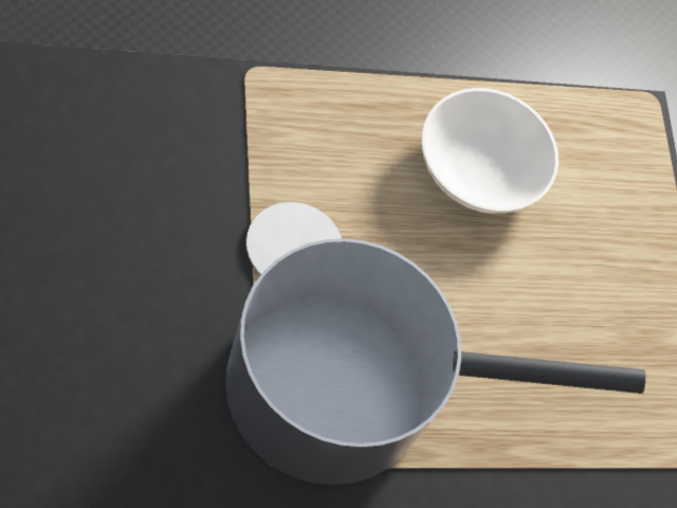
Depth estimate for the point at (x=528, y=202), please. A rough figure will do. Tell me briefly. Estimated at 1.5 m.
Guess how far the bowl at pixel (x=489, y=150) is from the lens. A rough figure will do. Tell me briefly. About 1.5 m from the camera.
What's the range from the camera to the point at (x=41, y=216)? A rough figure will do. Answer in a sentence. Its depth is about 1.4 m.
Tell me the distance from the camera to the pot at pixel (x=360, y=361). A rough figure will do. Answer in a sentence. That's 1.4 m.
Estimate depth: the point at (x=496, y=49). A rough figure will do. Tell me briefly. Maybe 2.7 m.
What's the straight distance from the bowl at pixel (x=489, y=150) over to the point at (x=528, y=202)? A rough figure will do. Answer in a sentence. They're about 0.1 m apart.
How long would a straight line from the point at (x=496, y=49) to the point at (x=292, y=238) be? A rough figure will do. Answer in a sentence. It's about 1.4 m.
depth from camera for the point at (x=601, y=310)
A rough figure will do. Tell me briefly. 1.5 m.
